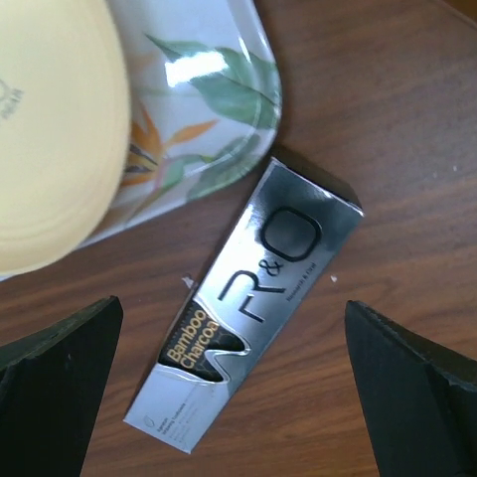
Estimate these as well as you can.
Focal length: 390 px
[request] Based on this photo, does the floral tray at (201,62) appear left of the end effector?
[reply] Yes.
[request] Is the yellow plate at (29,88) located right of the jaws in this frame?
[reply] No.
